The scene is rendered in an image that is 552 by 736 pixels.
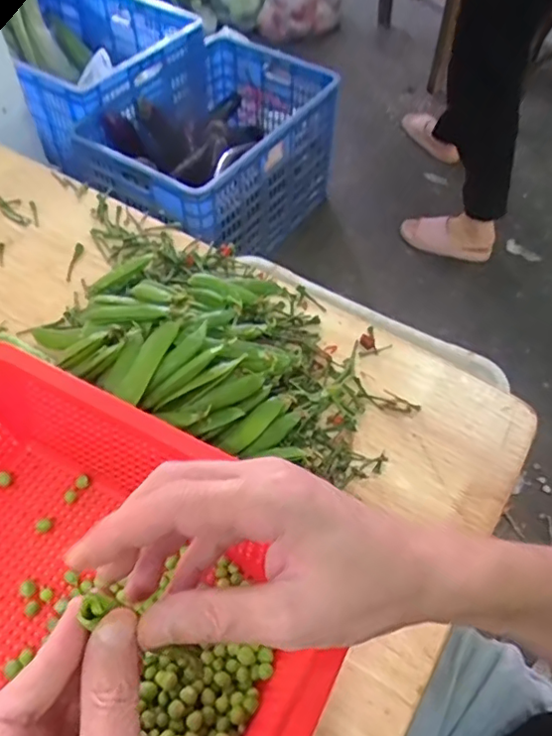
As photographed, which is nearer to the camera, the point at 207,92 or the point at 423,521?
the point at 423,521

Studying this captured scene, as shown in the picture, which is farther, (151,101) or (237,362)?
(151,101)

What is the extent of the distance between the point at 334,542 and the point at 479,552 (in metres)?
0.081

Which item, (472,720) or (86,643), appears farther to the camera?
(472,720)

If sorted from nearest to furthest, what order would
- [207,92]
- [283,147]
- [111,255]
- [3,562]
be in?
1. [3,562]
2. [111,255]
3. [283,147]
4. [207,92]

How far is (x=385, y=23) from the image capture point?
2437 millimetres

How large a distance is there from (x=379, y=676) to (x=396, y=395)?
206 millimetres

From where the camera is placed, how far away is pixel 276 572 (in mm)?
245

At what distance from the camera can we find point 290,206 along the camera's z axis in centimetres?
164.6

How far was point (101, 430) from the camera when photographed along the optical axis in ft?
1.276

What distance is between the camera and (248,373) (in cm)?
42.8

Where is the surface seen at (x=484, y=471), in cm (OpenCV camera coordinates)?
(15.8, 7.9, 44.5)

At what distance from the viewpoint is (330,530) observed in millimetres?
241

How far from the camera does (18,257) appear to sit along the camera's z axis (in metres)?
0.566

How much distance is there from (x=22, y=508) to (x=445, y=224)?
150.0cm

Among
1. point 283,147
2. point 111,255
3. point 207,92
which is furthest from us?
point 207,92

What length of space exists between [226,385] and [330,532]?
0.647 ft

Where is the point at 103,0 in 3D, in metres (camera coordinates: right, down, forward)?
(-0.521, -1.114, 1.781)

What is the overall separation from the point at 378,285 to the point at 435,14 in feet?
4.487

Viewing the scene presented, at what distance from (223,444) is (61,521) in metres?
0.125

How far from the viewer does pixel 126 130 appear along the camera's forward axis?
1477 millimetres

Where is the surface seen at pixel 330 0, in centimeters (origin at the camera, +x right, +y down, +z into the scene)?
(22.8, -155.1, 248.0)

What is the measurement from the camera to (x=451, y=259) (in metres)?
1.673
